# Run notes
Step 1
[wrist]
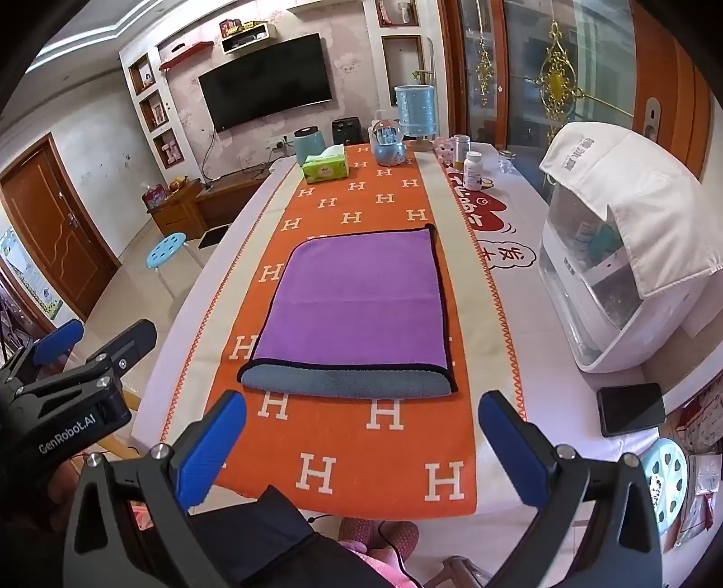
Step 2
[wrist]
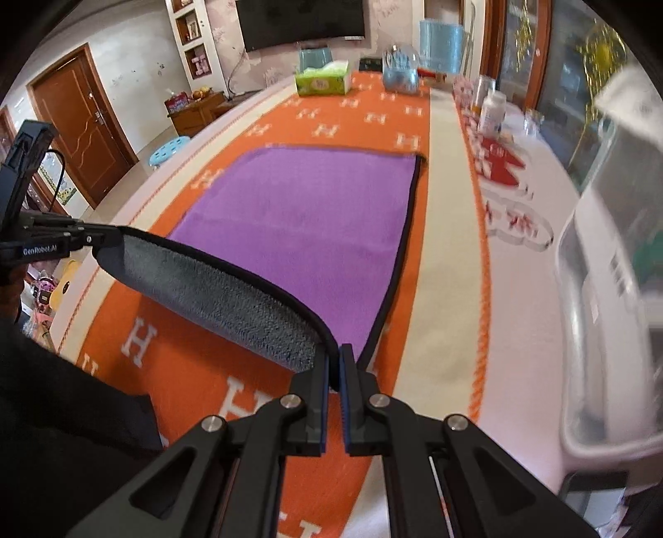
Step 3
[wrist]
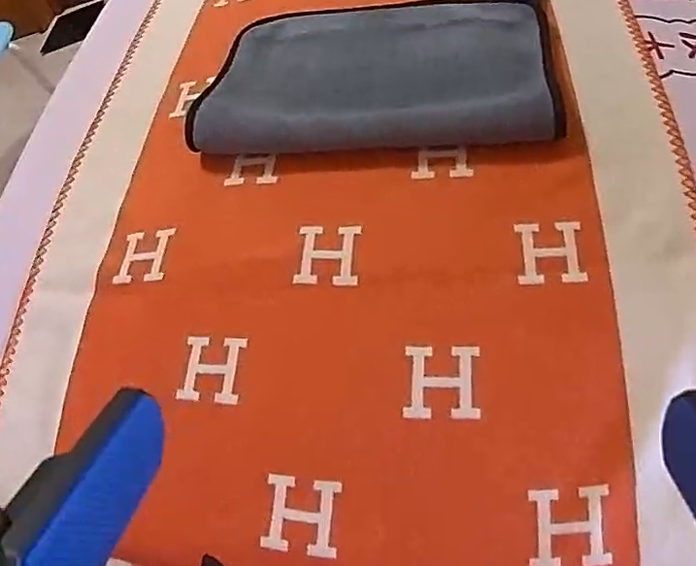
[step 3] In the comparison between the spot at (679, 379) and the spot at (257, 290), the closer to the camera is the spot at (679, 379).
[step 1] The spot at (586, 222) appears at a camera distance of 29.7 cm.
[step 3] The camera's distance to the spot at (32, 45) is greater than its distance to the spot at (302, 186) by 178.0 cm.
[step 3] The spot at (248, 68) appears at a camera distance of 51.5 cm.
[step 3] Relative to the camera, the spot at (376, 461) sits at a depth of 33.4 cm.
